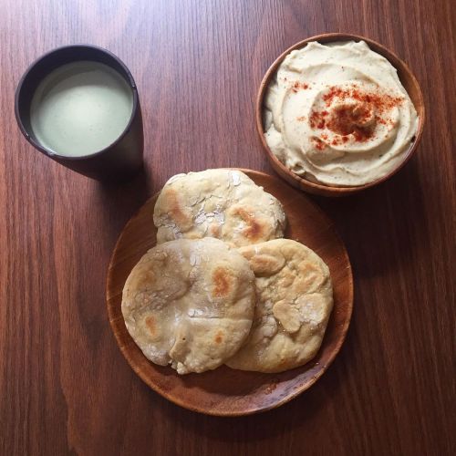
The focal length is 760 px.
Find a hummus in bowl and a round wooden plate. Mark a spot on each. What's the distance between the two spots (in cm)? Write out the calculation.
Hummus in bowl: at (337, 114), depth ~ 58.6 cm
Round wooden plate: at (227, 379), depth ~ 60.4 cm
Difference in the image plane ~ 22.6 cm
Depth difference = 60.4 - 58.6 = 1.8 cm
Distance = sqrt(difference in the image plane**2 + depth difference**2) = sqrt(22.6**2 + 1.8**2) = 22.7 cm
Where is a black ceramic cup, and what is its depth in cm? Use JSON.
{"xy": [104, 158], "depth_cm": 55.5}
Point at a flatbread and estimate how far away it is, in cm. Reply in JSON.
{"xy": [190, 304], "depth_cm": 58.5}
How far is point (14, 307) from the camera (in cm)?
63.9
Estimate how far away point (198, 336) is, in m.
0.579
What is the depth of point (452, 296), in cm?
63.7
